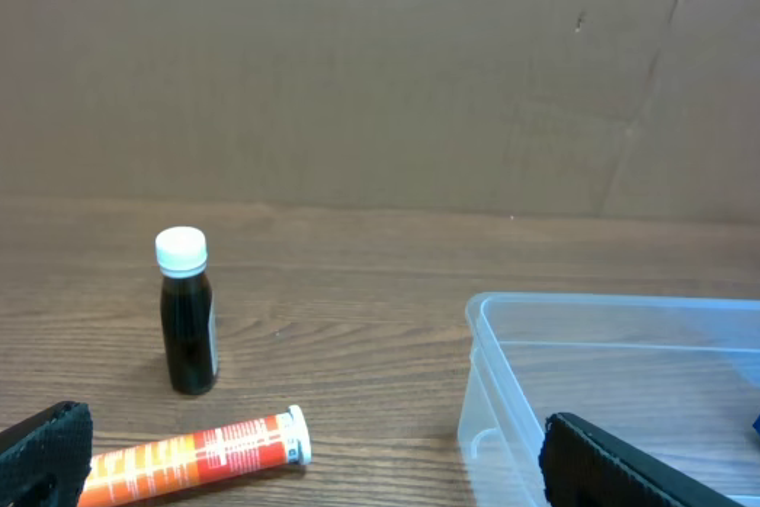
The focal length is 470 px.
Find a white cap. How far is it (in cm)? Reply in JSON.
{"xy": [179, 240], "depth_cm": 28.4}
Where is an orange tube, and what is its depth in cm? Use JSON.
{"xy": [154, 469], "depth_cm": 24.7}
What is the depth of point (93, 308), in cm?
40.8
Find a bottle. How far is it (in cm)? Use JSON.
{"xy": [186, 305], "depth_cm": 29.1}
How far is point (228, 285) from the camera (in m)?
0.450
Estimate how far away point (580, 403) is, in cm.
33.4
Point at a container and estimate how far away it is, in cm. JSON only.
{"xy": [657, 365], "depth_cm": 29.5}
